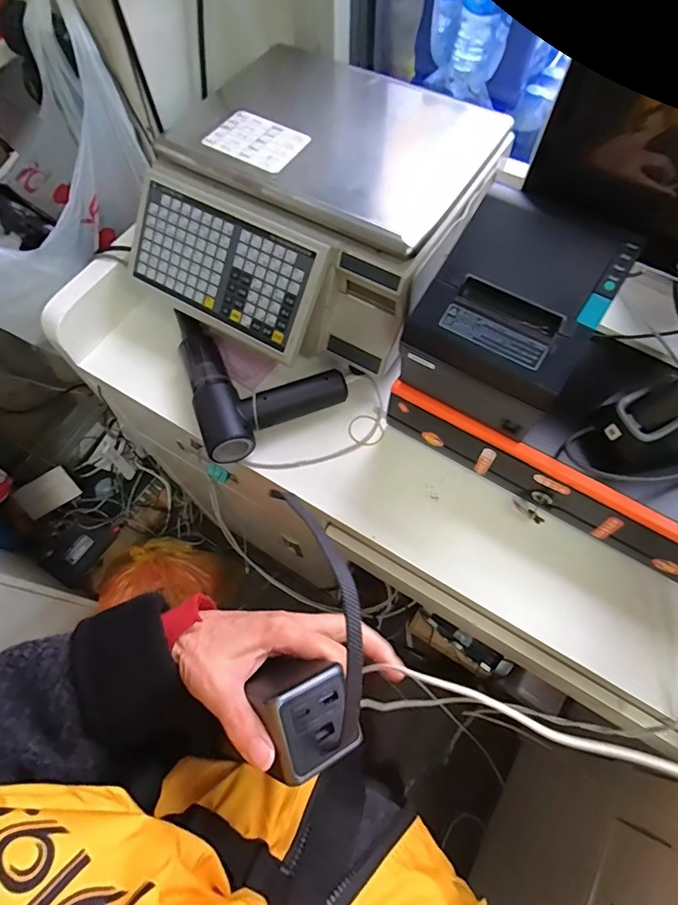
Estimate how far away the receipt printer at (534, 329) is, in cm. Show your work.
Edges: (561, 216), (457, 410)
Real size: about 21.5 cm
Apparent size = sqrt((561 - 457)^2 + (410 - 216)^2) = 220 px
Focal length: about 480 px
Distance = focal length * real size / apparent size = 480 * 21.5 / 220 = 46.9 cm
